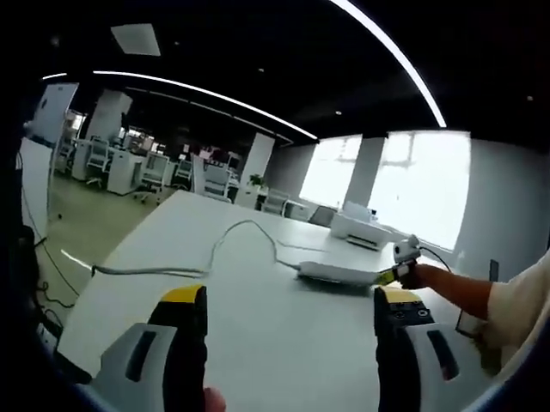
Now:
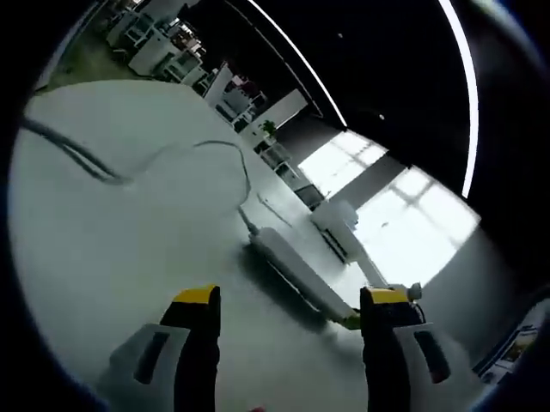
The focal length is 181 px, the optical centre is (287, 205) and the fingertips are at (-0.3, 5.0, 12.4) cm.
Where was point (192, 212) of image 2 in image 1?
[256, 273]
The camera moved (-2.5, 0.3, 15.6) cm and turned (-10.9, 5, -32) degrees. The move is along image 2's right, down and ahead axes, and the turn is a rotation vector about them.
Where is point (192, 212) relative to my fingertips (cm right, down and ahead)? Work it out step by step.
Match in image 1: (256, 273)
Lens distortion: too large to triangulate
Depth ≈ 19.4 cm
Right of the camera ≈ -11.3 cm
Down from the camera ≈ 0.8 cm
From the fingertips = (right, down, depth) − fingertips = (-11.3, 0.8, 19.4) − (-0.3, 5.0, 12.4) = (-11.0, -4.2, 7.0) cm
Between the fingers? no
